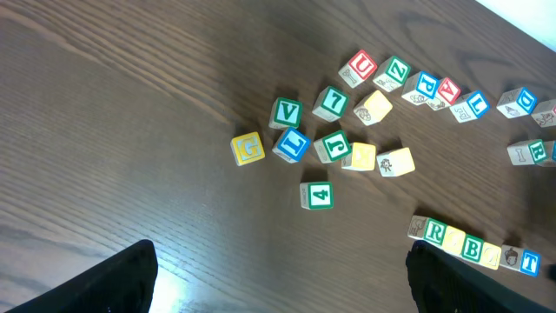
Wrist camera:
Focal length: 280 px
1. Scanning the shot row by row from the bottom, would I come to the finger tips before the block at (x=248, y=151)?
yes
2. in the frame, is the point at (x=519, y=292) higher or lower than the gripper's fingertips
lower
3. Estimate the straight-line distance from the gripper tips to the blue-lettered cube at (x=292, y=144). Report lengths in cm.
23.1 cm
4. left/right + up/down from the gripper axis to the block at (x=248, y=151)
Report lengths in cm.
left by 3.5 cm and down by 5.9 cm
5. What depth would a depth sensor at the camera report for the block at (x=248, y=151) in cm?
30.9 cm
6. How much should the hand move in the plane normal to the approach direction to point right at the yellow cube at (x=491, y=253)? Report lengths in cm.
right by 28.0 cm and down by 20.5 cm
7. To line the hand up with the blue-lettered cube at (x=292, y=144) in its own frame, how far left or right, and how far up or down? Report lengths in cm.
right by 1.4 cm and down by 5.7 cm
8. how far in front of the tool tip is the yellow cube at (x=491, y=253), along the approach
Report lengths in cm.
20.6 cm
